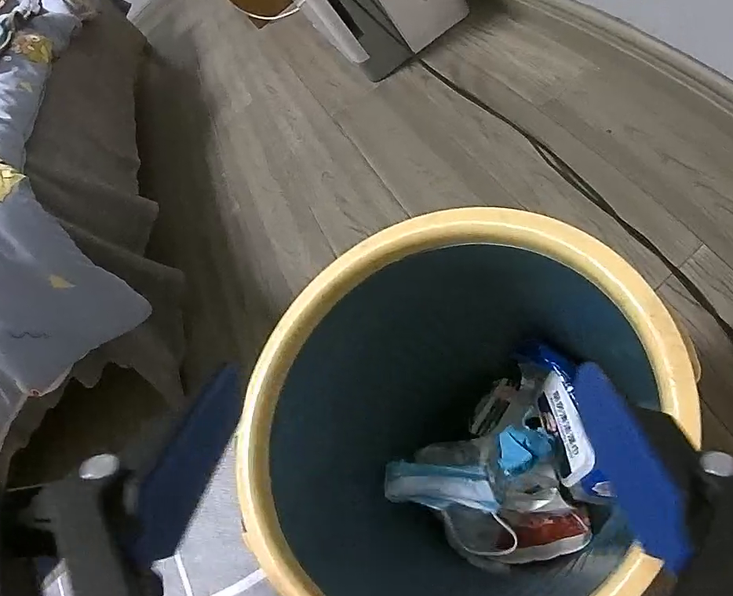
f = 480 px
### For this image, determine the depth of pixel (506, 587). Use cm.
Approximately 30.9 cm

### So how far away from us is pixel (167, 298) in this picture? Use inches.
Approximately 29.7 in

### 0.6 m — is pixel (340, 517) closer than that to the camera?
Yes

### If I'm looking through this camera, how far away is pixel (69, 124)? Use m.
Approximately 0.809 m

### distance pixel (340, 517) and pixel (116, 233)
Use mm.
Approximately 653 mm

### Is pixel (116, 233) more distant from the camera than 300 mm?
Yes

